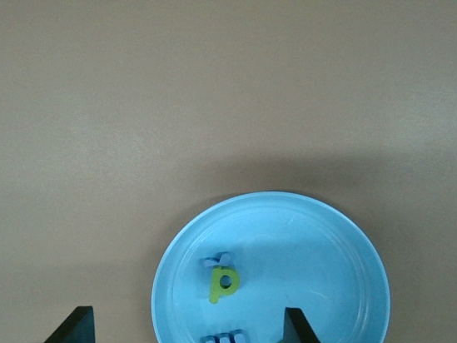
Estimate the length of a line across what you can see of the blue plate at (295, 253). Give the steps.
Real span ≈ 19.7 cm
Opposite edges: (155, 328), (378, 257)
Apparent span = √((378 - 155)² + (328 - 257)²) = 234 px
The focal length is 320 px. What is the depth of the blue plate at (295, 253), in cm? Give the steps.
Distance from the camera = focal length · real span / apparent span = 320 · 19.7 / 234 = 26.9 cm
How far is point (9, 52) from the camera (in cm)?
28.2
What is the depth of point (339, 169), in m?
0.281
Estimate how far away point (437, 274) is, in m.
0.287
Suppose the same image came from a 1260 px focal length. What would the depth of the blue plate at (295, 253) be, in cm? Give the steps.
Distance from the camera = focal length · real span / apparent span = 1260 · 19.7 / 234 = 106.1 cm
